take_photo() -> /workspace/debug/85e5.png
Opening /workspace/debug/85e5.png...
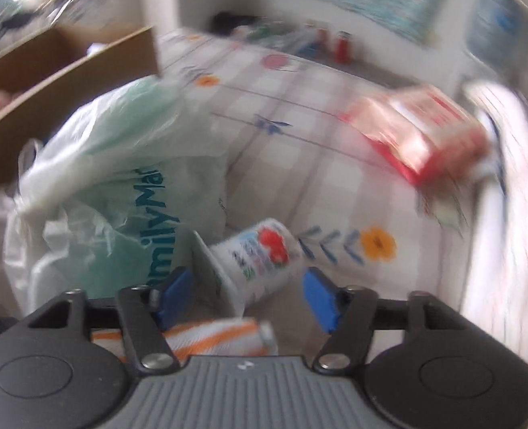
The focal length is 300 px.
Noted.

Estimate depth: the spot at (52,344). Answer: 2.1 inches
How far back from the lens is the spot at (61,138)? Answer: 6.4 inches
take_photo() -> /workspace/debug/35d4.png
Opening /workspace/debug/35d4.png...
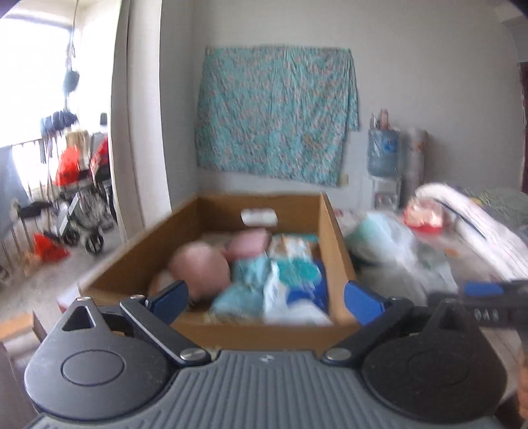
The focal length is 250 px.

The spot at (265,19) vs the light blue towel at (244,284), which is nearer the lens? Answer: the light blue towel at (244,284)
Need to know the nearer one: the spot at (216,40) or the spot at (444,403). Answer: the spot at (444,403)
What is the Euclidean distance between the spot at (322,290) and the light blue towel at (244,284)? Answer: 3.9 inches
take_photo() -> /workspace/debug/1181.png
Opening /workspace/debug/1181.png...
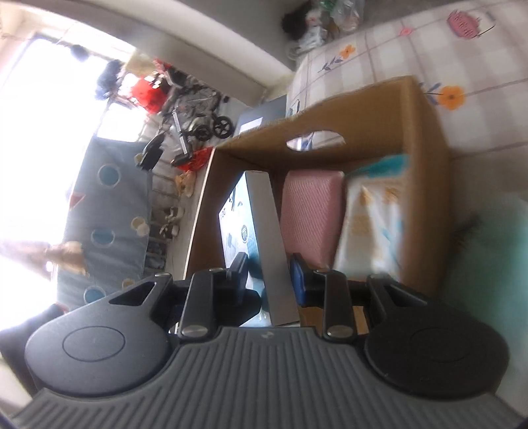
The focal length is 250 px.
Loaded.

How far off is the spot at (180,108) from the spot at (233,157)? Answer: 75.2 inches
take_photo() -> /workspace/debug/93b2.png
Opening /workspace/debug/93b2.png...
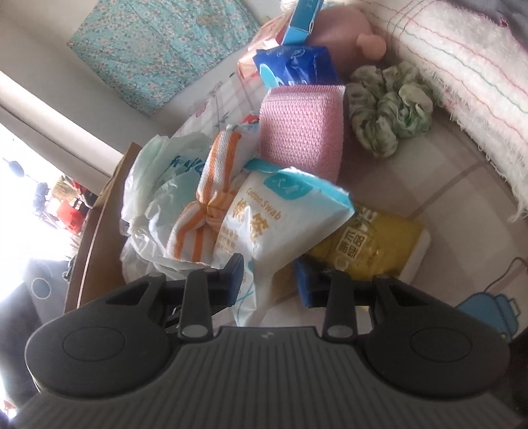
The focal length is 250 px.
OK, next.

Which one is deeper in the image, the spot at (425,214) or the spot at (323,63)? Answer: the spot at (323,63)
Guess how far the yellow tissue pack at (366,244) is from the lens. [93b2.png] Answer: 5.0 inches
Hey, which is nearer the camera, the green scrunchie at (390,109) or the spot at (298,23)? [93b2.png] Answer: the green scrunchie at (390,109)
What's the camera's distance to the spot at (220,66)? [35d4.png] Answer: 71.1 inches
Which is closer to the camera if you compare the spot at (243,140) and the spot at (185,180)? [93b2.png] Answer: the spot at (243,140)
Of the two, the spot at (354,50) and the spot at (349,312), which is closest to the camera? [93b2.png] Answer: the spot at (349,312)
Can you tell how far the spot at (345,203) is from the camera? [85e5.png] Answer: 11.4 inches
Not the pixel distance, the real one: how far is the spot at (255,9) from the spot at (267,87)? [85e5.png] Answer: 67.7 inches
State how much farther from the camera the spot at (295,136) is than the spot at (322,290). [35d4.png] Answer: 64.5 inches
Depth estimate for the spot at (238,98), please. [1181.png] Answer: 66.2 inches
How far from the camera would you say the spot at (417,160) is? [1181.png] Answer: 5.4 inches
